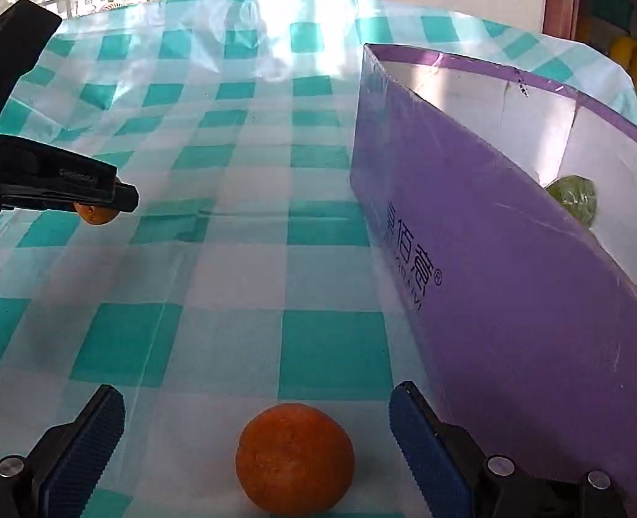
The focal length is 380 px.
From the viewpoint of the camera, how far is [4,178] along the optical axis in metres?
0.10

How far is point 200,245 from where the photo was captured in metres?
0.24

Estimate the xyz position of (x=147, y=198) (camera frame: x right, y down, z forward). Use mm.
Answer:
(-141, -53, 290)

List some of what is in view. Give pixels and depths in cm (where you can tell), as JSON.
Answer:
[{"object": "open purple box", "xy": [502, 282], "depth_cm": 10.9}, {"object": "held orange", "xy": [95, 213]}]

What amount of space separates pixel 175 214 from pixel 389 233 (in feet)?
0.53

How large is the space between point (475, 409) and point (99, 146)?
1.472ft

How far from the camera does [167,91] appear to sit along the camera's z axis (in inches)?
20.16

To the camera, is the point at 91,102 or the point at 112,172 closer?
the point at 112,172

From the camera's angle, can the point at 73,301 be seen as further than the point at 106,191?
Yes

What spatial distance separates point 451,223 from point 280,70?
50.6cm

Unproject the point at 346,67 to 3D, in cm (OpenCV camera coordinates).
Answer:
(5.2, -29.8, 53.9)

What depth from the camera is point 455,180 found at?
5.08 inches

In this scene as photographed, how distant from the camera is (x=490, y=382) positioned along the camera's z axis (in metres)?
0.12

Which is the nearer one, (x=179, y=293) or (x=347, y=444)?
(x=347, y=444)

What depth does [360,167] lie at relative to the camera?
0.28m

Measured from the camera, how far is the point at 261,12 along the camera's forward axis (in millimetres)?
524

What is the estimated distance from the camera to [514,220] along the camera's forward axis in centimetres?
10.0

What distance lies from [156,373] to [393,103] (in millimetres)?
175
